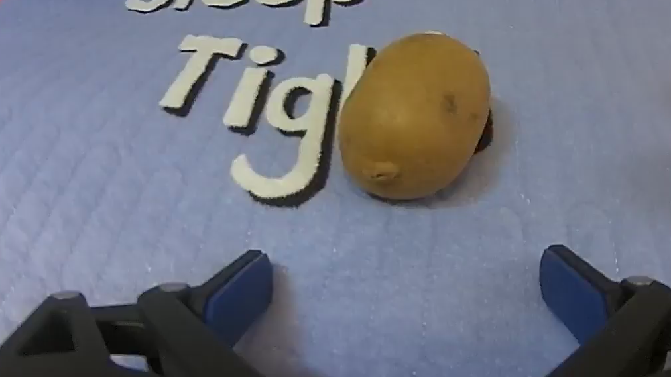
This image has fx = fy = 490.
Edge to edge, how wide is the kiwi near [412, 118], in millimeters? About 46 mm, judging by the image.
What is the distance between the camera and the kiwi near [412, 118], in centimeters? It's 15.4 cm away.
